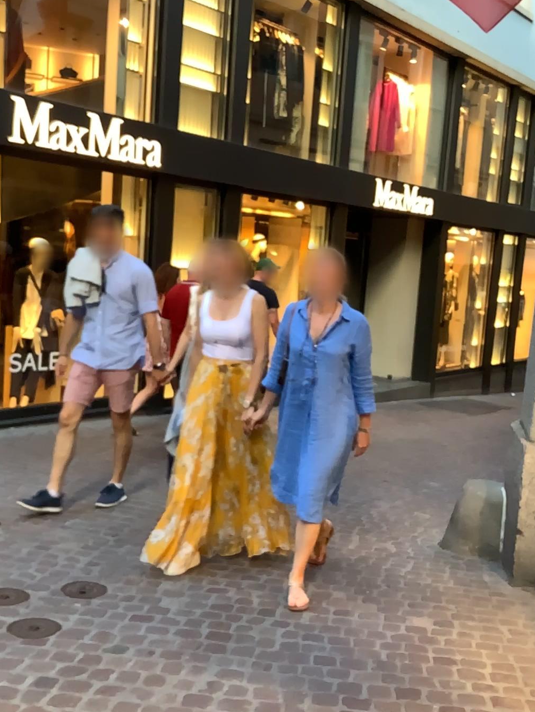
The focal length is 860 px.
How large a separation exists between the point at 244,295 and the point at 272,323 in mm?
204

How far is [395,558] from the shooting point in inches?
175

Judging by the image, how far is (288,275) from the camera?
4.17 metres

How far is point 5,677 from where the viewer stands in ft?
9.46

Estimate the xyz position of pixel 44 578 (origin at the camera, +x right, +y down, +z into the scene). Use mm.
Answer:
(-999, 1001, 3881)

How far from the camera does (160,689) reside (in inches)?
112

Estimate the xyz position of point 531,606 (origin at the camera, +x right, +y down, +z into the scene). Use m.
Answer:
(1.20, 1.14, 3.88)

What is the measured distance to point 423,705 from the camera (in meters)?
2.83

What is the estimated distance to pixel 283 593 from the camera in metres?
3.78

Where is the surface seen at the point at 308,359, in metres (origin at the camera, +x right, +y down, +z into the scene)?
(0.19, 0.02, 3.88)

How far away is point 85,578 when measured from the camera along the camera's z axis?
391 centimetres

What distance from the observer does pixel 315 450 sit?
392cm

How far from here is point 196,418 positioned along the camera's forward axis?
4188 mm
